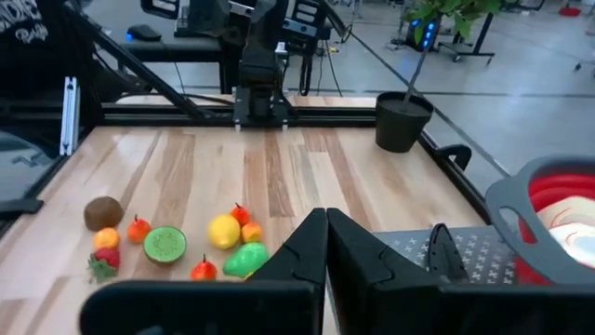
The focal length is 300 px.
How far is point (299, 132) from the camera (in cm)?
70.1
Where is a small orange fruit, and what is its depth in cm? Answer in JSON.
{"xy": [106, 238], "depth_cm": 38.9}
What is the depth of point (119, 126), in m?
0.663
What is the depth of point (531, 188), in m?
0.247
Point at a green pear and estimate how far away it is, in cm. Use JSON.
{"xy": [248, 259], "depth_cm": 38.8}
